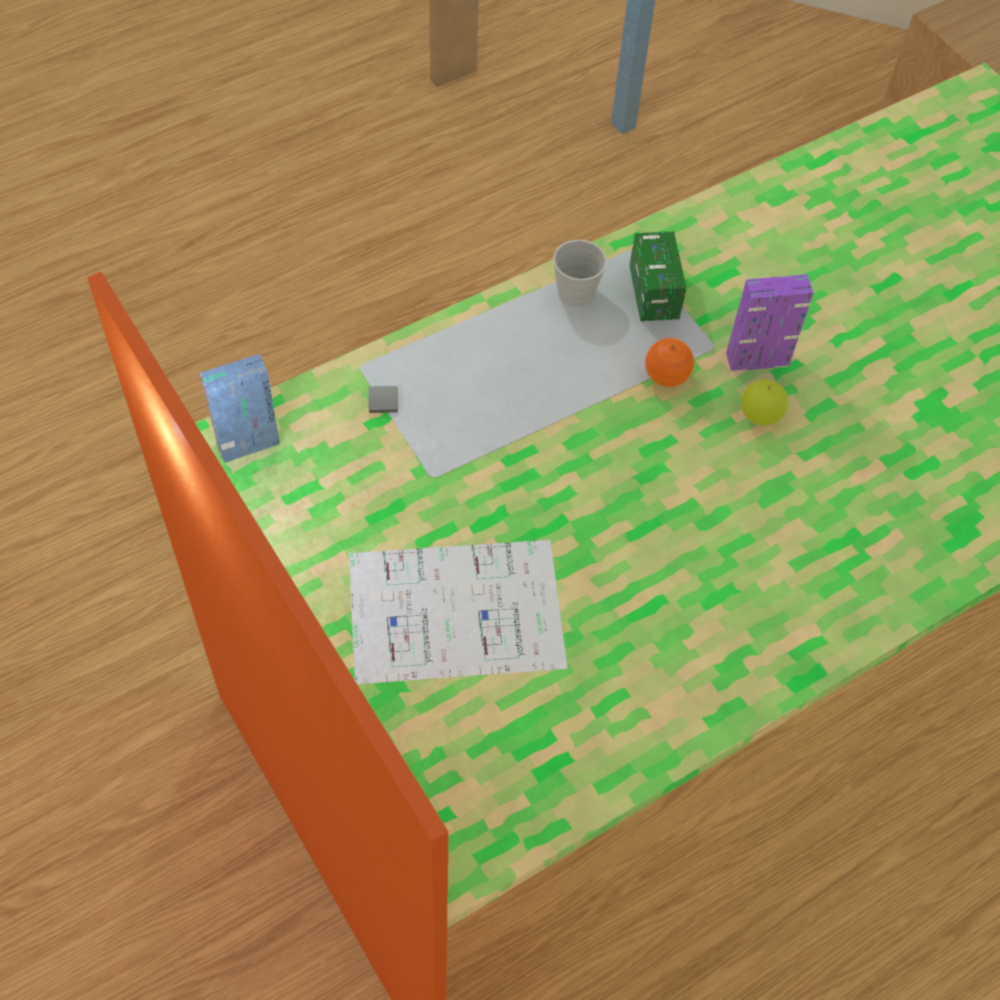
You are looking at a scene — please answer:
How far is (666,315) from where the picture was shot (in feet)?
7.633

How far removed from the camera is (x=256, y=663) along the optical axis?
212.8 cm

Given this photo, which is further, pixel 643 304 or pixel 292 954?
pixel 292 954

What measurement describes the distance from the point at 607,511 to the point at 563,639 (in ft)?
0.744

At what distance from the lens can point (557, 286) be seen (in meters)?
2.332

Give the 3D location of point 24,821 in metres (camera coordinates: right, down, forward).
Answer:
(-0.938, 0.634, 2.807)

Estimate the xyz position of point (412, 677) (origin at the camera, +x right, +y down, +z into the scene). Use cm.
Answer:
(-12.2, 24.7, 198.2)

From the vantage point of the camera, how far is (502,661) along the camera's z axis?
6.561 ft

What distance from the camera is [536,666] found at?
1.997 m

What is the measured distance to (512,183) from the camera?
12.380 feet

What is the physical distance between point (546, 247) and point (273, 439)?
1.660m

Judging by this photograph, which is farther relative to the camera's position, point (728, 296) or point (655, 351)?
point (728, 296)

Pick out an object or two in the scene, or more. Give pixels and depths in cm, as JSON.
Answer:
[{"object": "cup", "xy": [578, 271], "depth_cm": 236.1}]

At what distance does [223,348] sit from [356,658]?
1.637 meters

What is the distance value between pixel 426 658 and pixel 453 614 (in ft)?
0.260

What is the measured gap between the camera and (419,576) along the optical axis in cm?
206.7

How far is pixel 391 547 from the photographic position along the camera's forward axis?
82.36 inches

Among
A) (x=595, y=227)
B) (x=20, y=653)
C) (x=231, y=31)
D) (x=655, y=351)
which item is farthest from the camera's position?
(x=231, y=31)
